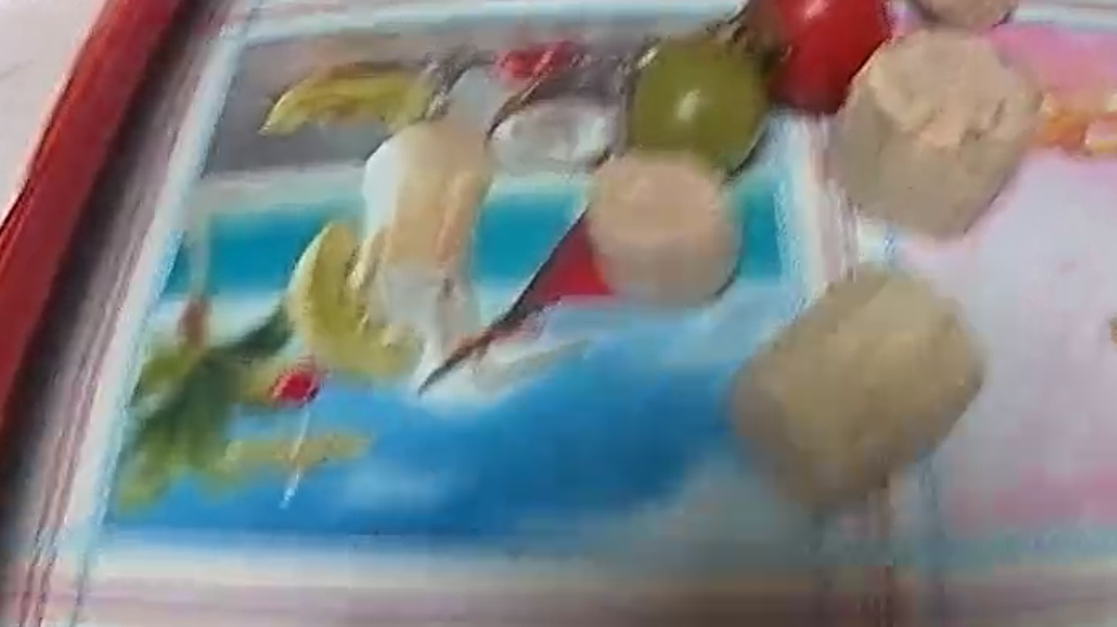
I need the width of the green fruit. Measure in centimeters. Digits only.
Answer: 2.5
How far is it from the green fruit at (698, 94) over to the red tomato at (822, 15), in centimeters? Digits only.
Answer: 3.0
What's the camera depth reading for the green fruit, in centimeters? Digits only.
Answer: 17.1
